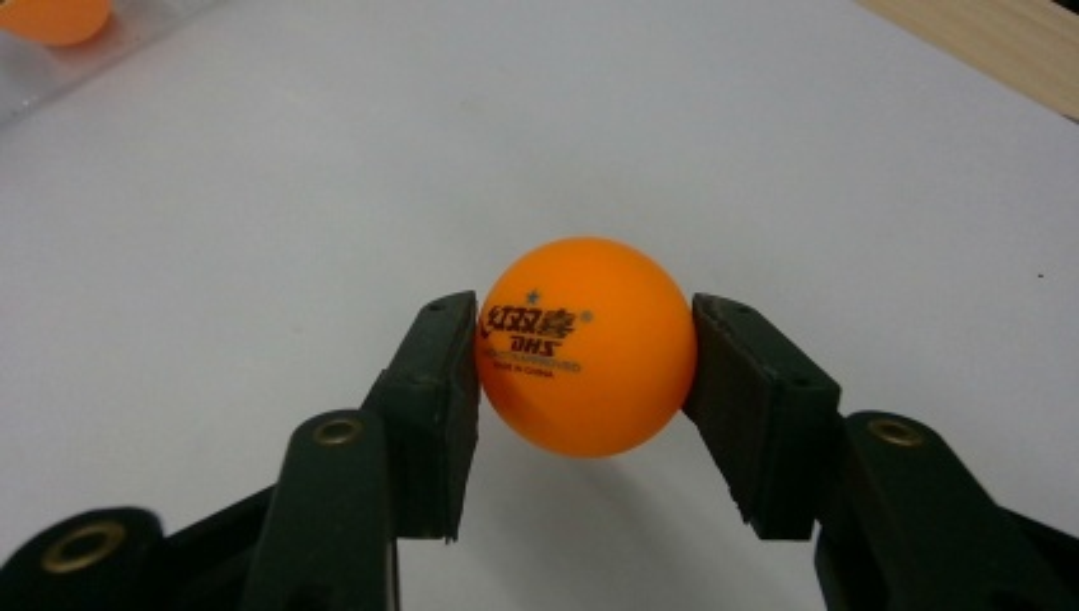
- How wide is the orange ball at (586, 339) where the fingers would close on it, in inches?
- 1.3 inches
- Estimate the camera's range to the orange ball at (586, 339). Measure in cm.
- 7.9 centimeters
